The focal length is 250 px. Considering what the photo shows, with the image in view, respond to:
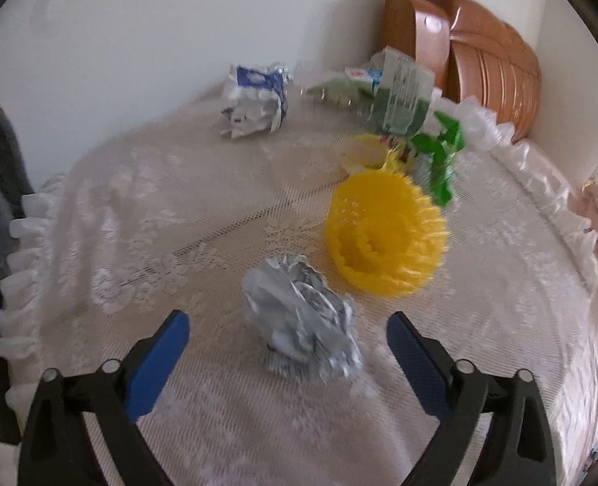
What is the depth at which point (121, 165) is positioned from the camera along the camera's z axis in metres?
0.25

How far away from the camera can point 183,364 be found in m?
0.13

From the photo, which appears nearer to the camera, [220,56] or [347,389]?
[347,389]

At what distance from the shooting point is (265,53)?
33.7 cm

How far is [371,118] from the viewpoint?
0.833 feet

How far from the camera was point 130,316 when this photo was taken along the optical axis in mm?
148

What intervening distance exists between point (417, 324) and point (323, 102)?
301 mm

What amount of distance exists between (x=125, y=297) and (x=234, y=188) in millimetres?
131

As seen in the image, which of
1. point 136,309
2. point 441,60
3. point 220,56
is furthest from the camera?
point 441,60

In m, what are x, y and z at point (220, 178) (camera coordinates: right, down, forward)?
(-0.073, -0.061, 0.221)

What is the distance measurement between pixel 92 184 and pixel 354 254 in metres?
0.33

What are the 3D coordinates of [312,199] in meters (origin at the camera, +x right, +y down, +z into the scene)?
(0.011, -0.035, 0.204)

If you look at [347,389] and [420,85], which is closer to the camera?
[347,389]

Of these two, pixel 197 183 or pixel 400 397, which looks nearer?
pixel 400 397

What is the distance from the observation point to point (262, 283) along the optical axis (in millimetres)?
105

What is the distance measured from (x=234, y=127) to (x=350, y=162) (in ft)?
0.44

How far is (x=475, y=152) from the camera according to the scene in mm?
251

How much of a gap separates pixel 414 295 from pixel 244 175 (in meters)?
0.17

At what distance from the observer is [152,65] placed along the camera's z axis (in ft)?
0.85

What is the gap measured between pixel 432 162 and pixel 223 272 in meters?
0.20

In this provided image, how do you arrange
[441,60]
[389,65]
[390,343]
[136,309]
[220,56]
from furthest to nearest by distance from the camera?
[441,60] > [220,56] > [389,65] > [136,309] > [390,343]

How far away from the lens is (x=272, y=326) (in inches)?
4.07

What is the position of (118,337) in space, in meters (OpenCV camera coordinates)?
(-0.132, 0.070, 0.138)
